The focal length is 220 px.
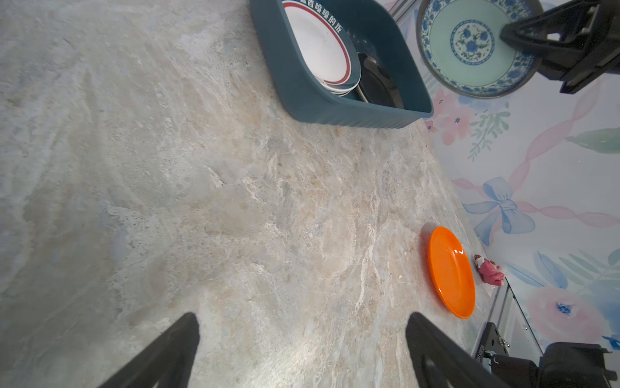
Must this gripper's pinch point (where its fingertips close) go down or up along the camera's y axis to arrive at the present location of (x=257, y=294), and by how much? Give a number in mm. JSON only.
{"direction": "down", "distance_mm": 35}

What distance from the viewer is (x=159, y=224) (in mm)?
176

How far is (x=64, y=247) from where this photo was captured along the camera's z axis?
0.466ft

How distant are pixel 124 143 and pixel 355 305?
0.281 m

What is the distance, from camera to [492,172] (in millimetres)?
556

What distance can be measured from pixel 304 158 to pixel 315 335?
0.195 m

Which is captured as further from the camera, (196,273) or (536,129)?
(536,129)

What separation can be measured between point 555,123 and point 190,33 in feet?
2.305

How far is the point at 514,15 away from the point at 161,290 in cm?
46.0

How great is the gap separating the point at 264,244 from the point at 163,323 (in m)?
0.098

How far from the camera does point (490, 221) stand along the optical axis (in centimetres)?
58.0

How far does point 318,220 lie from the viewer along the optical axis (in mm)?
273

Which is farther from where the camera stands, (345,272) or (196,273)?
(345,272)

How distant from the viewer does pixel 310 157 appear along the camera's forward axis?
0.981ft

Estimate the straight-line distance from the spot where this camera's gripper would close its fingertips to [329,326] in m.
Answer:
0.165

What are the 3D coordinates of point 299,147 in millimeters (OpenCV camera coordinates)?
(-9, -63, 292)

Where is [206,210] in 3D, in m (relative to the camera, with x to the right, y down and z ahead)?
(-0.091, 0.011, 0.200)

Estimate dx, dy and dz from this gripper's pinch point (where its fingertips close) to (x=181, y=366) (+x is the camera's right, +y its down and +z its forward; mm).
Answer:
(-47, 9, -13)

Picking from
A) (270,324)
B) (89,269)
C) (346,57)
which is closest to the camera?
(89,269)

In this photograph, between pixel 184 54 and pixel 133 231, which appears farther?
pixel 184 54

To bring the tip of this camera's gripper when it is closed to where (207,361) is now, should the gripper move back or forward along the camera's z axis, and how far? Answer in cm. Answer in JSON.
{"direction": "forward", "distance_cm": 7.2}

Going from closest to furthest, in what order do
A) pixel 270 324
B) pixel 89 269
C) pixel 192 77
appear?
pixel 89 269
pixel 270 324
pixel 192 77

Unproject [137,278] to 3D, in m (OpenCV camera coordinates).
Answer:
(-0.123, 0.055, 0.158)

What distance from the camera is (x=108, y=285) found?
14.8 cm

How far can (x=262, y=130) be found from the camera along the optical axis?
26.6 cm

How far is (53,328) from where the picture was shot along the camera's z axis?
0.425 feet

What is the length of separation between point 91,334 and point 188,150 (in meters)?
0.143
